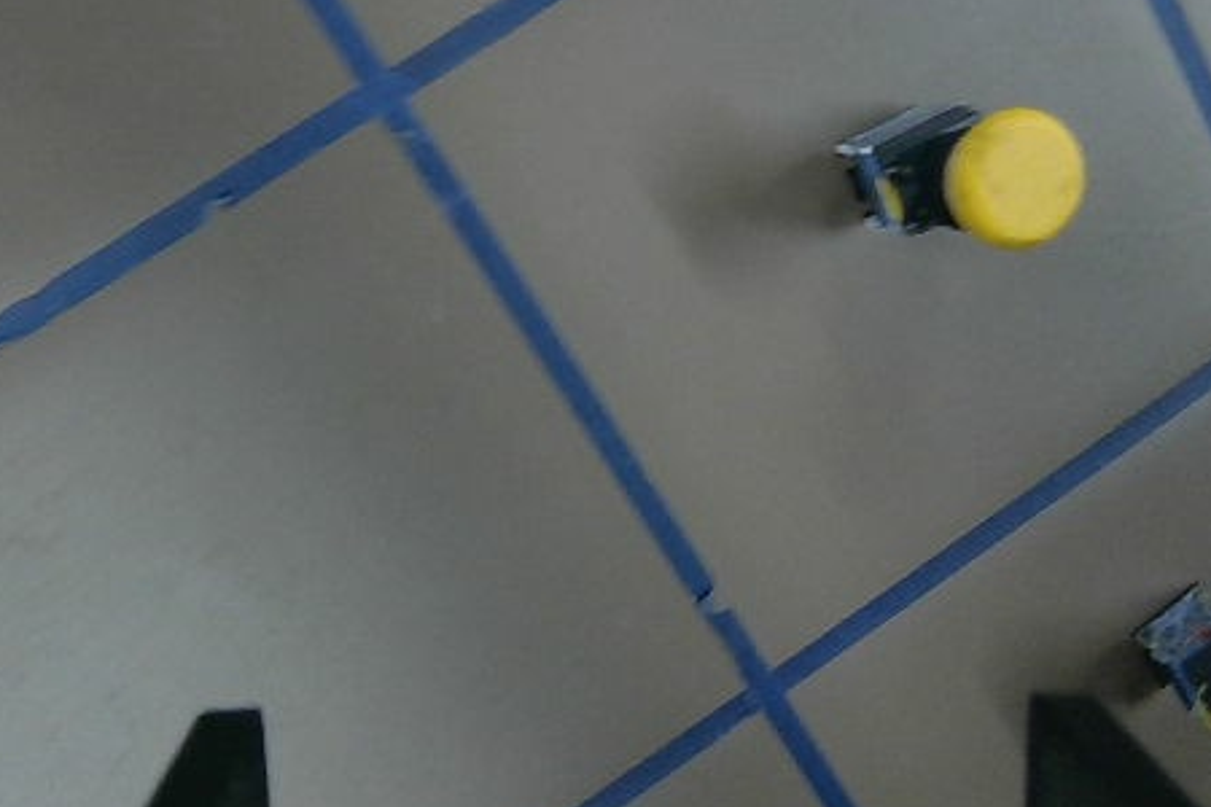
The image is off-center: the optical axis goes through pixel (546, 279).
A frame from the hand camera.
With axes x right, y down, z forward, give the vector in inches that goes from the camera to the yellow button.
[4.9, -1.1, 13.1]

